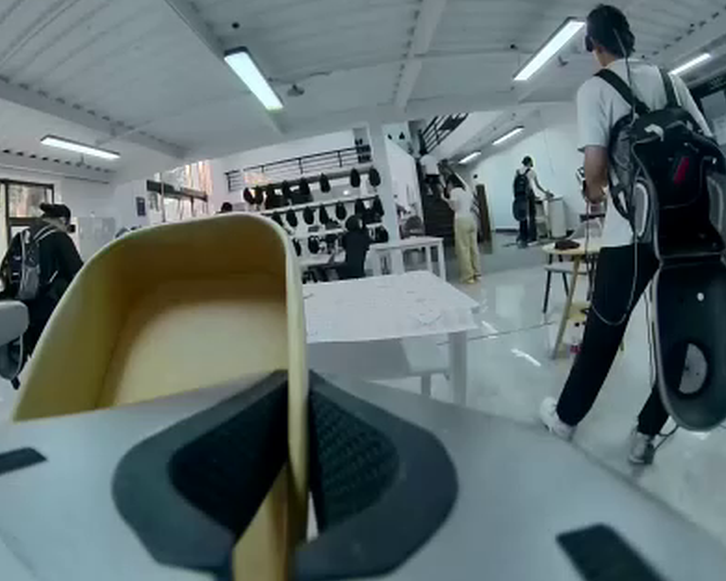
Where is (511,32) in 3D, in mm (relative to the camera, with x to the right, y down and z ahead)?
(1880, -2714, 2292)

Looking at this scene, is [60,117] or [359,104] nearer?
[60,117]

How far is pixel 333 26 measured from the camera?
1.89 meters

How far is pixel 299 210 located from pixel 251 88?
6.128 feet

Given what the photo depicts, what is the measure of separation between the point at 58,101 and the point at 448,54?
4450mm

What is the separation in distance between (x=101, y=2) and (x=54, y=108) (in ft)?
5.33

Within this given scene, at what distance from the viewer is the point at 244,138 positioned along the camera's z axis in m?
3.97

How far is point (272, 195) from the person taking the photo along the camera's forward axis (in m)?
3.74

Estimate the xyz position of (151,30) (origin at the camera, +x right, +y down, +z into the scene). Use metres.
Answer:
(-1.602, -2.049, 1.205)

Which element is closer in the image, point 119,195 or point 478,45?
point 478,45

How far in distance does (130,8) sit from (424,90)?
3.90m

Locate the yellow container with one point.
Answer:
(181, 335)

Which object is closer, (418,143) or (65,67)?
(65,67)

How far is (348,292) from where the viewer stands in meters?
1.15

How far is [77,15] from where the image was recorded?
700 millimetres

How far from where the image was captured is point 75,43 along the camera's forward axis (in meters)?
0.92

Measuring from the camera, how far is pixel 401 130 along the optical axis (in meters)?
5.37

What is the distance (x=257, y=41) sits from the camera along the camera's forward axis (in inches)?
71.83
